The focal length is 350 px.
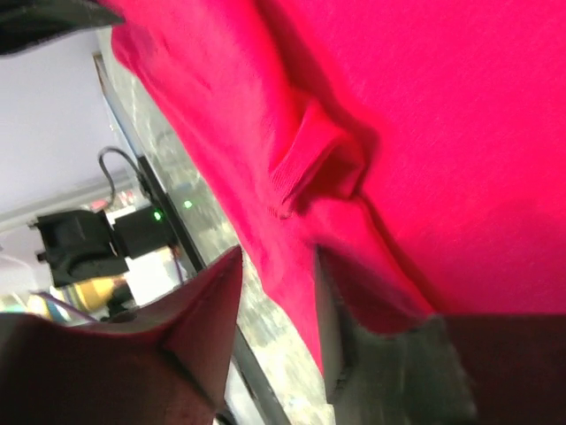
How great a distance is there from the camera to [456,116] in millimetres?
75

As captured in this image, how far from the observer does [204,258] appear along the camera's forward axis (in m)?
0.397

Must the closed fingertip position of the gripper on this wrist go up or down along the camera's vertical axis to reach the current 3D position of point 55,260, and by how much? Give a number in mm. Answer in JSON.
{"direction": "down", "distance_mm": 35}

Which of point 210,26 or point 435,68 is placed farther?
point 210,26

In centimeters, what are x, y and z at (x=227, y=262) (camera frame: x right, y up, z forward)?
(-2.2, -1.8, 12.1)

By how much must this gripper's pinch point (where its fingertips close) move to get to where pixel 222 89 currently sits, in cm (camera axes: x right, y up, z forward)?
(-2.4, 7.1, 0.2)

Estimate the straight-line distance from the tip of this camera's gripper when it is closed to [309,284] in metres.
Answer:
0.024

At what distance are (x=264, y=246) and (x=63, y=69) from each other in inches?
21.05

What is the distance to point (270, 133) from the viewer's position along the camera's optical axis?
0.386 feet

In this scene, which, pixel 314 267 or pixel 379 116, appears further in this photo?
pixel 314 267

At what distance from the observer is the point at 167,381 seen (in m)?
0.062

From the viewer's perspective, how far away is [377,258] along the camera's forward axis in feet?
0.364

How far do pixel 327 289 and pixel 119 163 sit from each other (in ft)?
2.499

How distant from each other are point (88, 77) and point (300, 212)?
58.1 centimetres

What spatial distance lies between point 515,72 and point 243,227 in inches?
6.47

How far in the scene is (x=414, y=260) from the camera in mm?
104

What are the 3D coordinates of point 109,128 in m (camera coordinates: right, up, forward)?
(-0.350, 0.158, 0.668)

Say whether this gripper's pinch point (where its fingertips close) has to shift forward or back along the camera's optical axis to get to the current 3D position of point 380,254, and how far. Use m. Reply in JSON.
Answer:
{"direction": "back", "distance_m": 0.040}

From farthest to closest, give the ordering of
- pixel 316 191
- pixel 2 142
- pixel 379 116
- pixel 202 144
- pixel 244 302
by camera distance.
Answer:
pixel 2 142, pixel 244 302, pixel 202 144, pixel 316 191, pixel 379 116

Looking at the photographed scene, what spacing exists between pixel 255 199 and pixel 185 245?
0.273 meters

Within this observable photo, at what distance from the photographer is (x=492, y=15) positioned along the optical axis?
6.2 cm

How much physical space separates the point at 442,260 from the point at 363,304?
27mm

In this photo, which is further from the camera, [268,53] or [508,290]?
[268,53]

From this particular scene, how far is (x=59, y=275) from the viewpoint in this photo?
38.4cm

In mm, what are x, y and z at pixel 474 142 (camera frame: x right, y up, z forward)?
(40, 15, 74)

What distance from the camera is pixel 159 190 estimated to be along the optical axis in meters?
0.460

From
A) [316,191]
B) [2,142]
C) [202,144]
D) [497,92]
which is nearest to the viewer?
[497,92]
